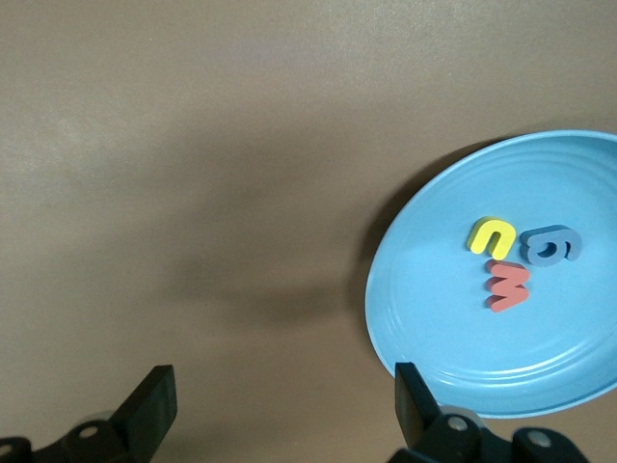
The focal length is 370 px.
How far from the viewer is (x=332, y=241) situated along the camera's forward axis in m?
0.241

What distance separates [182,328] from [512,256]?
0.758ft

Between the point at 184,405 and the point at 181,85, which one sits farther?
the point at 184,405

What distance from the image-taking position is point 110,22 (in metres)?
0.198

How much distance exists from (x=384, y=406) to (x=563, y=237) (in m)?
0.178

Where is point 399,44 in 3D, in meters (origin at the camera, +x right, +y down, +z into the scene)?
(0.047, -0.100, 0.197)

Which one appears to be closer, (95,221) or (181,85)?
(181,85)

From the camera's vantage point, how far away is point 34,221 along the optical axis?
0.799 ft

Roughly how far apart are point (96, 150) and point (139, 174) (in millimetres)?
28

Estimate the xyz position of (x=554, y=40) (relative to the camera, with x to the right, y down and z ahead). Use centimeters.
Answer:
(12.8, -10.1, 19.4)

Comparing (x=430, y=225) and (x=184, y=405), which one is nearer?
(x=430, y=225)

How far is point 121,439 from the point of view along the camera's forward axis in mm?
108

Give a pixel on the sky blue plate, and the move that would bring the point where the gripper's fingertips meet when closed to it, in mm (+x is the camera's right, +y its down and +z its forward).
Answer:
(434,318), offset (95, -1, 90)

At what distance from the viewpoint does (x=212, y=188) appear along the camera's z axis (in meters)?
0.231

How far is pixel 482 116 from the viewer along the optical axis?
20.9 centimetres

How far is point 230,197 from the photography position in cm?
23.3

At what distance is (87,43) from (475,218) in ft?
0.799

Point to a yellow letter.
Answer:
(492, 234)

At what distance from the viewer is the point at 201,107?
0.213 m
